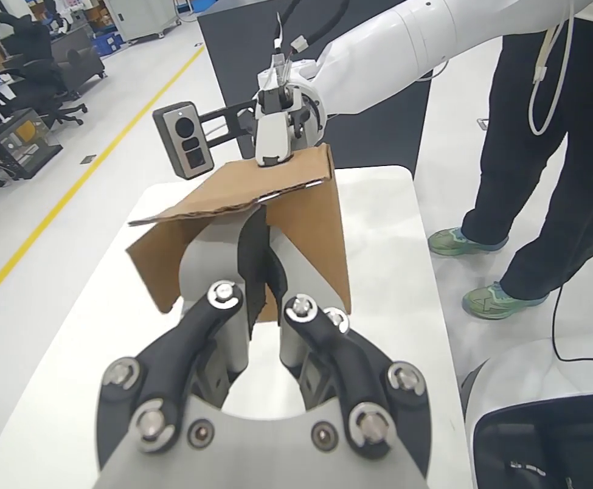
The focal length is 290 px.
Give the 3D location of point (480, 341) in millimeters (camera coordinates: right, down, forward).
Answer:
(601, 318, 1015)

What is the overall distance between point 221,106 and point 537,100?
2332 mm

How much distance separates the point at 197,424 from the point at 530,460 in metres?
0.852

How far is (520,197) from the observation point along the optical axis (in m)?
0.929

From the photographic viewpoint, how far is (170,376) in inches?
2.60

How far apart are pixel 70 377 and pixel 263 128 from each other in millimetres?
477

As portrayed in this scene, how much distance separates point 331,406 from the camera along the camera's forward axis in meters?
0.066

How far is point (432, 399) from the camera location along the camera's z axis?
33.7cm

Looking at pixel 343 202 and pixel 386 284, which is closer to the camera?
pixel 386 284

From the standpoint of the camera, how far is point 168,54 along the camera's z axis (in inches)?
150.13

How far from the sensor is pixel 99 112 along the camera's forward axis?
2.848 m

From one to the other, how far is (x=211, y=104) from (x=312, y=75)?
251.1 centimetres

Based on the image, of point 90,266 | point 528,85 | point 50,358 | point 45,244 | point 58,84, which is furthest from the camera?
point 58,84

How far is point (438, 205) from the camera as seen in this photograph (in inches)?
56.35

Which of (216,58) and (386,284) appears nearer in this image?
(386,284)

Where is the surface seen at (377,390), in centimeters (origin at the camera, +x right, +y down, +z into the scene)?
(1.9, 3.3, 7.0)

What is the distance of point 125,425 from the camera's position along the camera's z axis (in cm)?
5.9

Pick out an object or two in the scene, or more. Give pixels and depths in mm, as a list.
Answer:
- carton (302, 224): 143 mm
